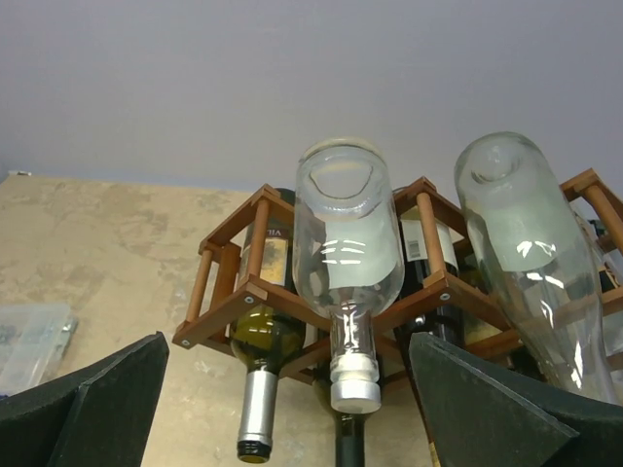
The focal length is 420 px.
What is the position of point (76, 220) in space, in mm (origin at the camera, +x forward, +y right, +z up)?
(778, -445, 25)

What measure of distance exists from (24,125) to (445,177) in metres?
0.803

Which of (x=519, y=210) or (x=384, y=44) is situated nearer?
(x=519, y=210)

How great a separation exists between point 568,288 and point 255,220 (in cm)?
26.2

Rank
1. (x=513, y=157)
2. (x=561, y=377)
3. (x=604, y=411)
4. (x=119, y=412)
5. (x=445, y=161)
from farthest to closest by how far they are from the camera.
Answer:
(x=445, y=161)
(x=513, y=157)
(x=561, y=377)
(x=119, y=412)
(x=604, y=411)

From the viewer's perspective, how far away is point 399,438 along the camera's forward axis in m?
0.471

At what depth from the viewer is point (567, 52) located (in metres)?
0.521

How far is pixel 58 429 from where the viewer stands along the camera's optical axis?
7.4cm

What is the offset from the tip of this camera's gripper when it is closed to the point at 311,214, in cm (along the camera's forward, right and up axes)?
(22.5, 0.7, 5.4)

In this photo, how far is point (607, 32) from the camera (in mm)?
498

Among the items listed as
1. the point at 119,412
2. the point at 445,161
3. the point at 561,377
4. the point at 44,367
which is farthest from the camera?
the point at 445,161

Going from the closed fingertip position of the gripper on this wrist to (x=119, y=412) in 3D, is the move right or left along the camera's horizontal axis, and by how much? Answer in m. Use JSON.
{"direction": "left", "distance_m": 0.039}

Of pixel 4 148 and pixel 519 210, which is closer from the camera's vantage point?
pixel 519 210

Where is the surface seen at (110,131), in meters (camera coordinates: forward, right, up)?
(0.775, -0.377, 0.191)

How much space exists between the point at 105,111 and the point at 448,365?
2.595 ft

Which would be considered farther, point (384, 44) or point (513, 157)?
point (384, 44)

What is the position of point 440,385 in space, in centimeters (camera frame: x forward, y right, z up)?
(11.8, 3.6, -4.2)

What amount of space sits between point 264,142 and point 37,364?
0.465 meters

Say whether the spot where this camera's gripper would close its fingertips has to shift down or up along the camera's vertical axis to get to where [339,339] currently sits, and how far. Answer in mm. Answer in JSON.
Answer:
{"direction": "down", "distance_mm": 41}

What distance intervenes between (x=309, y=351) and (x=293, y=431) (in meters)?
0.139

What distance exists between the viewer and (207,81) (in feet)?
2.150

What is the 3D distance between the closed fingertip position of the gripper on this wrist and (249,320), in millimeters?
256

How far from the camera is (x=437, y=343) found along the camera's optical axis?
12.4 cm

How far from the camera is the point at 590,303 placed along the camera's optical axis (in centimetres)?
30.7

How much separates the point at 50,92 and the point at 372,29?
58.0cm

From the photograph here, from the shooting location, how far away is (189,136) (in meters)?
0.742

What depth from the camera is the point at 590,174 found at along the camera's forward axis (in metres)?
0.390
